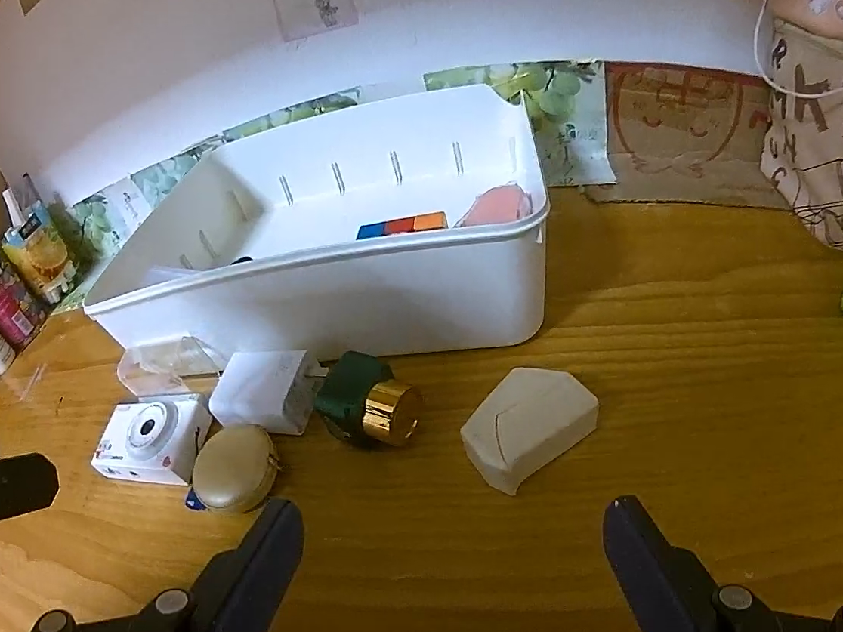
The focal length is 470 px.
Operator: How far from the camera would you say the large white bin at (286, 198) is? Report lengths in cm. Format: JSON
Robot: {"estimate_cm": 43}
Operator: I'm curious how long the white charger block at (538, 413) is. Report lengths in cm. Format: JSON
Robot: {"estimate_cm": 6}
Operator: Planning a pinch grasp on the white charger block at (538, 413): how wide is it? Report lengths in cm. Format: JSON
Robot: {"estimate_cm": 4}
